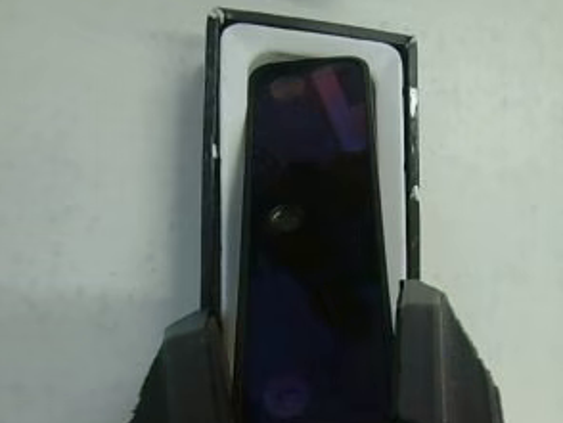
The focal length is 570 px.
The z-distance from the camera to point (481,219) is 152 mm.
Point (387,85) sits 130 mm from the camera.
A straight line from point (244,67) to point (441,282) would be 70 mm long.
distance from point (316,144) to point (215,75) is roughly 26 mm
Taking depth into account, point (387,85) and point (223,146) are 39 mm apart.
